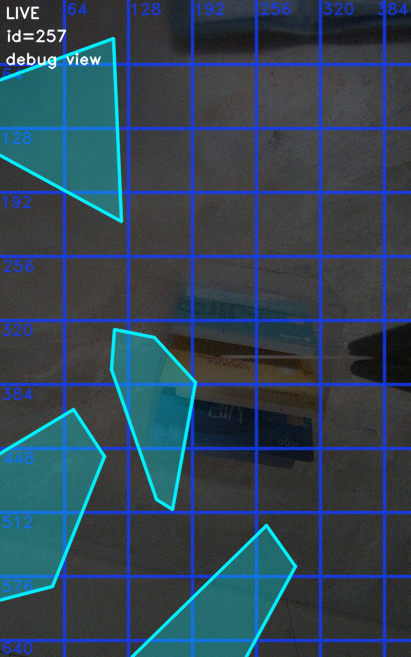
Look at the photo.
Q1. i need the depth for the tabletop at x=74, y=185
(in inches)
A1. 8.5 inches

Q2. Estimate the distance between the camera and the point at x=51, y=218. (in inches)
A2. 8.6 inches

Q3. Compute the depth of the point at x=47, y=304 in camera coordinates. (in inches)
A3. 8.9 inches

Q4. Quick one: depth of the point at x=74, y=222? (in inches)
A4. 8.6 inches

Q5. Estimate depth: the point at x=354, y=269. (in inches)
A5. 8.5 inches

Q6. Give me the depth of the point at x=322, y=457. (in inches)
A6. 9.3 inches

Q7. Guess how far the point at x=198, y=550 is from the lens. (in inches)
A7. 9.9 inches

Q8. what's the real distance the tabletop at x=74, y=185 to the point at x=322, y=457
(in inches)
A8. 11.5 inches

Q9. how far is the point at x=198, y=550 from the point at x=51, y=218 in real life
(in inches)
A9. 12.8 inches

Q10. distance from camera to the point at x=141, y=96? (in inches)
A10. 8.1 inches

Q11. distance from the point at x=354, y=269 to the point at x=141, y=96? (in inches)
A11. 7.3 inches

